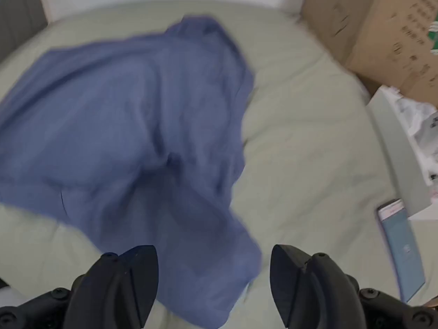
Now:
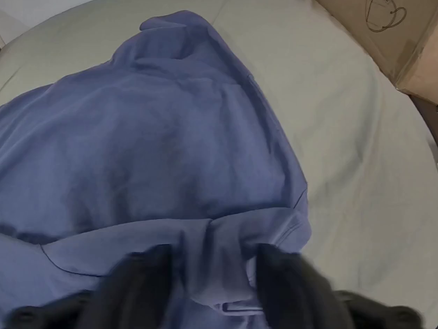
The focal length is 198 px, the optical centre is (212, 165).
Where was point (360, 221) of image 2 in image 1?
[283, 100]
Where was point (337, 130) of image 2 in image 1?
[277, 70]
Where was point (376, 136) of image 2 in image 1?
[305, 77]
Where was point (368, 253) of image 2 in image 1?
[289, 112]
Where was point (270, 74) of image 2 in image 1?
[245, 48]
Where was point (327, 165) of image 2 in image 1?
[266, 79]
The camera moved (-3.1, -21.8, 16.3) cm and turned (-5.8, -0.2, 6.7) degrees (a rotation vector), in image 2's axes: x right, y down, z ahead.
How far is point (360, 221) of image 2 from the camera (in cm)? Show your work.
In image 1: (283, 100)
Lens distortion: too large to triangulate
Depth ≈ 15.2 cm
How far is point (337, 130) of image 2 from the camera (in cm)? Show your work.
In image 1: (277, 70)
Lens distortion: too large to triangulate
Depth ≈ 19.9 cm
